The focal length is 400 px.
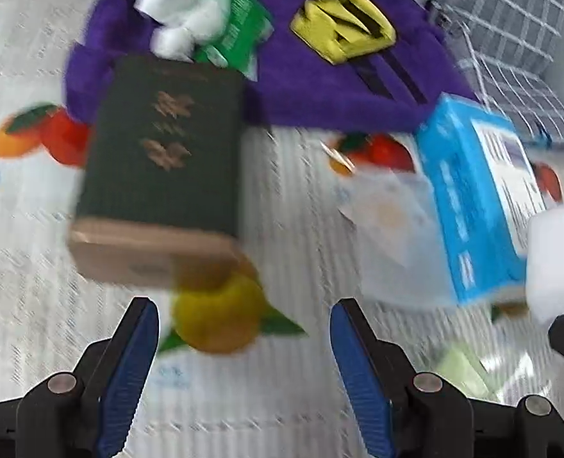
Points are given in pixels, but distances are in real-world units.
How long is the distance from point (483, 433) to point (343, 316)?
0.171ft

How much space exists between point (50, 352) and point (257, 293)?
12.4cm

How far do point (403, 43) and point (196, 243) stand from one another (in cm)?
36.0

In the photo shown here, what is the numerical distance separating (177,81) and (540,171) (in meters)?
0.42

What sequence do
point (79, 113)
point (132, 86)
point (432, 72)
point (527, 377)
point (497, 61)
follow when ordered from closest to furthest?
point (132, 86), point (79, 113), point (527, 377), point (432, 72), point (497, 61)

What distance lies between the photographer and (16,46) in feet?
0.81

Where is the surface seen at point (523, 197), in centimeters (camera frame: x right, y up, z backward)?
(18.8, 2.1, -26.3)

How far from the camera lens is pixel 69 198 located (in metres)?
0.22

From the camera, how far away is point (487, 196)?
0.820ft

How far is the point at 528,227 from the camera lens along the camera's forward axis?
6.27 inches

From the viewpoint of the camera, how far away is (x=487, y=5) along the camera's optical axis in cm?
37.4

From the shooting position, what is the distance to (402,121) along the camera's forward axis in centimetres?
30.6

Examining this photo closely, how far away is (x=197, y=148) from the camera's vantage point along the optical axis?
18.6 centimetres

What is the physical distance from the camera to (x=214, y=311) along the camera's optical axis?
8.56 inches

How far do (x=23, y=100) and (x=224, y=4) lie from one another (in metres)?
0.18

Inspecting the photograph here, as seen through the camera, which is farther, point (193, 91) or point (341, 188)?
point (341, 188)

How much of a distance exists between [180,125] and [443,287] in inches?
8.40

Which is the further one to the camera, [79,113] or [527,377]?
[527,377]

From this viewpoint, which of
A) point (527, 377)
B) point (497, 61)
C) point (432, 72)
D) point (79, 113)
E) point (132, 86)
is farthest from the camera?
point (497, 61)

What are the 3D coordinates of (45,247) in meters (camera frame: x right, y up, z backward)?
(-0.136, -0.012, -0.199)

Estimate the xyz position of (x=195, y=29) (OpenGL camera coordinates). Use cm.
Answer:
(-6.5, 15.5, -27.2)

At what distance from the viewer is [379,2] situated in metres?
0.40

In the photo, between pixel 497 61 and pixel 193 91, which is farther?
pixel 497 61
